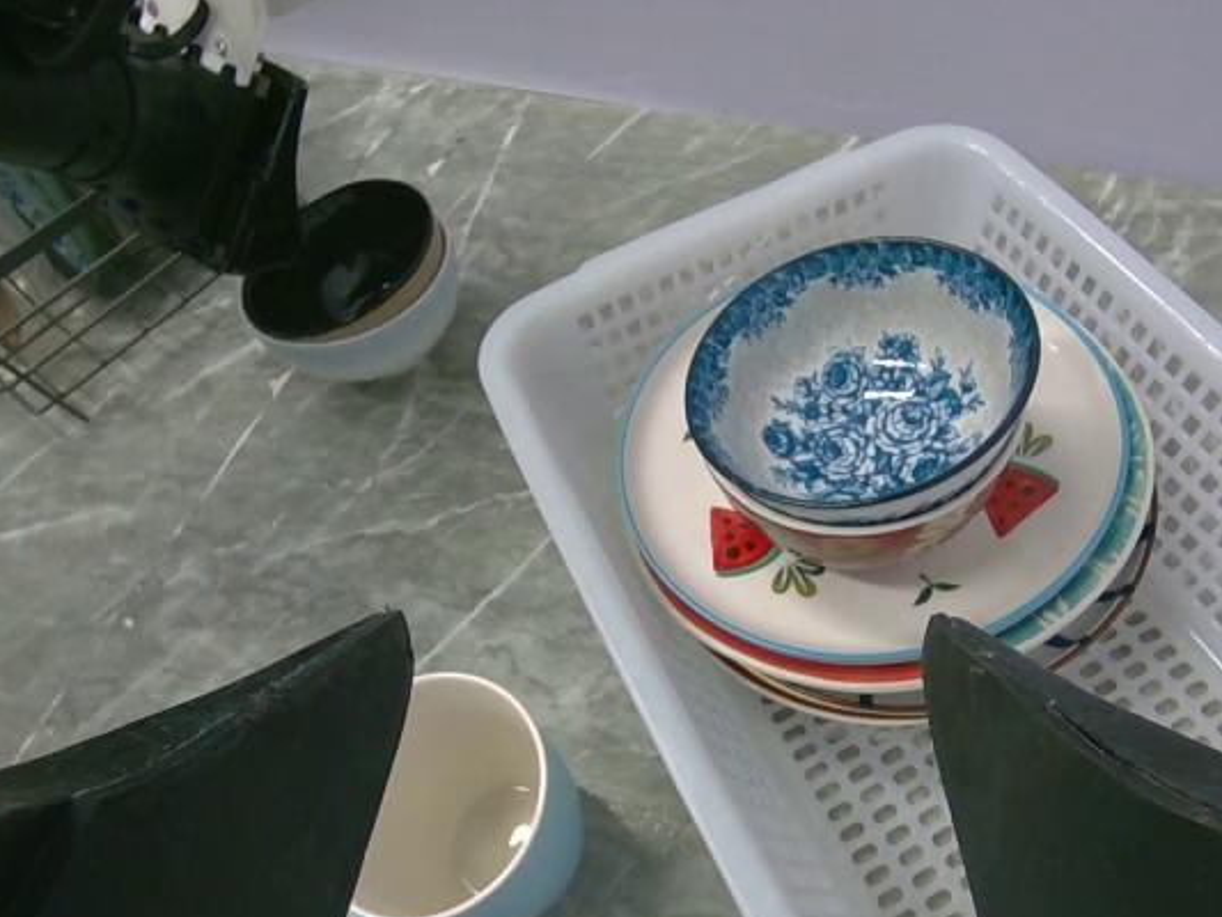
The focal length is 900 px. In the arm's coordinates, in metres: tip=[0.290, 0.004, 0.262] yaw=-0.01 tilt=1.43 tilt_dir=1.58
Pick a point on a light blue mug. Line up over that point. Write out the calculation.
Light blue mug: pixel (480, 826)
Going straight down, the gripper lands at: (738, 838)
Offset right in the picture ≈ -0.116 m
Offset up in the picture ≈ 0.027 m
Picture right, in the arm's axes = (cos(yaw), sin(yaw)) = (cos(-0.01), sin(-0.01)) = (1.000, -0.010)
Picture up, in the arm's axes = (-sin(yaw), cos(yaw)) = (0.010, 1.000)
Move = offset right × picture right + offset up × picture up = -0.116 × (1.000, -0.010) + 0.027 × (0.010, 1.000) = (-0.116, 0.028) m
Target = tip + move = (0.290, 0.004) + (-0.116, 0.028) = (0.174, 0.032) m
Length of the move = √((-0.116)² + 0.028²) = 0.119 m
Lined up to begin with (within 0.02 m)? 0.119 ≥ 0.02, so no
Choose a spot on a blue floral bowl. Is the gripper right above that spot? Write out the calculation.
Blue floral bowl: pixel (863, 381)
Going straight down, the gripper lands at: (738, 838)
Offset right in the picture ≈ 0.052 m
Offset up in the picture ≈ 0.169 m
Picture right, in the arm's axes = (cos(yaw), sin(yaw)) = (cos(-0.01), sin(-0.01)) = (1.000, -0.010)
Picture up, in the arm's axes = (-sin(yaw), cos(yaw)) = (0.010, 1.000)
Move = offset right × picture right + offset up × picture up = 0.052 × (1.000, -0.010) + 0.169 × (0.010, 1.000) = (0.054, 0.168) m
Target = tip + move = (0.290, 0.004) + (0.054, 0.168) = (0.344, 0.172) m
Length of the move = √(0.054² + 0.168²) = 0.176 m
Lined up (within 0.02 m)? 0.176 ≥ 0.02, so no
